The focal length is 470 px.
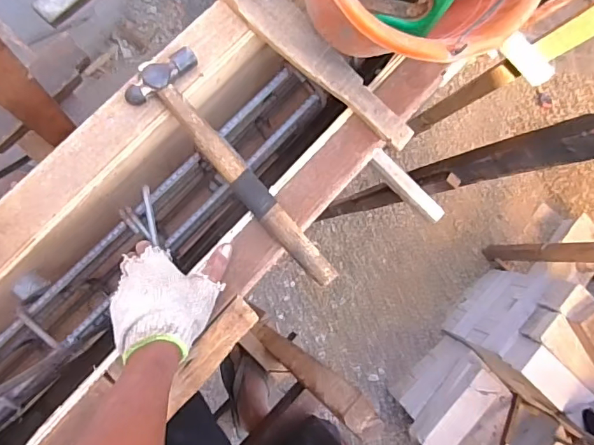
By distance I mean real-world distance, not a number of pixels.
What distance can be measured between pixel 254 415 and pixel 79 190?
81.2 centimetres

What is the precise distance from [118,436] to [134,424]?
16mm

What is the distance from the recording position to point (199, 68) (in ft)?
1.889

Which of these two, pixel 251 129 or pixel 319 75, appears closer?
pixel 319 75

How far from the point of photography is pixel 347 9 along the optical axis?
1.314 feet

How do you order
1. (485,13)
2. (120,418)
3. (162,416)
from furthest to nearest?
1. (485,13)
2. (162,416)
3. (120,418)

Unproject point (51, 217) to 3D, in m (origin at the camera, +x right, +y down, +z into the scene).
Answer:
(-0.288, -0.006, 0.542)

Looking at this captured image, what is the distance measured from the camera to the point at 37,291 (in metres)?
0.593

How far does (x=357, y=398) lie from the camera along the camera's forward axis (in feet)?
2.168

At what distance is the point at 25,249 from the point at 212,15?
364mm

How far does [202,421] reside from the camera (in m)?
0.733

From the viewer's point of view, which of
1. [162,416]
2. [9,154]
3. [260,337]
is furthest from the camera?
[260,337]

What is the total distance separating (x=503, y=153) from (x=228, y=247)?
0.698m

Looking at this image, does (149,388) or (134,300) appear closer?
(149,388)

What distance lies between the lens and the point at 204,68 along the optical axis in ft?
1.900

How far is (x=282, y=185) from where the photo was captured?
1.907ft

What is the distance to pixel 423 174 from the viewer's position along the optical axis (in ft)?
4.190

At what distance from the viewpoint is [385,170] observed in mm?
1281

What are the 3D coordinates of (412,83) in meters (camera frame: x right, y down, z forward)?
(0.151, -0.183, 0.613)

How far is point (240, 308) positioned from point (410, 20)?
0.370 m

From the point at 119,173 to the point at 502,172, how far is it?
82.3 centimetres

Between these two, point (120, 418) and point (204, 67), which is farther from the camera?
point (204, 67)

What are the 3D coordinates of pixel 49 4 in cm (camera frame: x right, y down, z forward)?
(-96.6, -85.1, 177.1)
